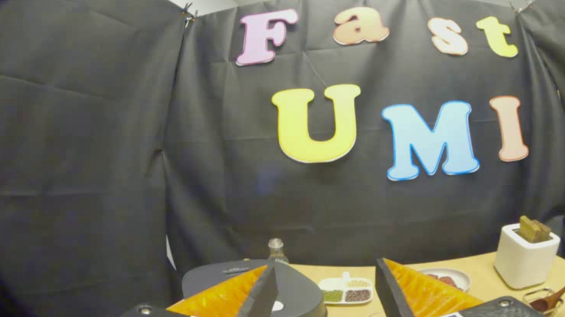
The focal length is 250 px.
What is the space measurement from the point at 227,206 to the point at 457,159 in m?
0.935

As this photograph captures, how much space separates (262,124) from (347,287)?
73.9cm

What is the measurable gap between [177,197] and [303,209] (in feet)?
1.910

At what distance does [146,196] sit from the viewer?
3.133 ft

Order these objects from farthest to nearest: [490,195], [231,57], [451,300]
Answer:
[231,57], [490,195], [451,300]

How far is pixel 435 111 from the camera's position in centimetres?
79.8

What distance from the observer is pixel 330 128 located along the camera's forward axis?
90.9cm

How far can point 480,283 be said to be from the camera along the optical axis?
426 mm

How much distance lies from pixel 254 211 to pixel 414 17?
1244mm

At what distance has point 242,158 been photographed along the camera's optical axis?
0.991 metres

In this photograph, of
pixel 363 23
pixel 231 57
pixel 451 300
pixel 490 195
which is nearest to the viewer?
pixel 451 300

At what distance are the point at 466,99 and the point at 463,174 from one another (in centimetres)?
35.6

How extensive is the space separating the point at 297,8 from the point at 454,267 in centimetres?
149.7

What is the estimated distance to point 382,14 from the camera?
0.923 metres

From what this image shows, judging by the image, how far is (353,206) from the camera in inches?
33.53

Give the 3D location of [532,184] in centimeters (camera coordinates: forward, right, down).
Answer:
(62.2, 103.2, 15.1)

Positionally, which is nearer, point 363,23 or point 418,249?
point 418,249

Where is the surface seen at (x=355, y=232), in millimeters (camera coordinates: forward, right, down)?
(838, 259, 316)

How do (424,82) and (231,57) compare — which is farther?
(231,57)

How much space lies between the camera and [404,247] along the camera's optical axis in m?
0.777

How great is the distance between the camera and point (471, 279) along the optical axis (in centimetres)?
46.4

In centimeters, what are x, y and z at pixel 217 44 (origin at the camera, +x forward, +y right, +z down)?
(115.2, -37.4, -67.8)

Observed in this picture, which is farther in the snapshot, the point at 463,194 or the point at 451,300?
the point at 463,194
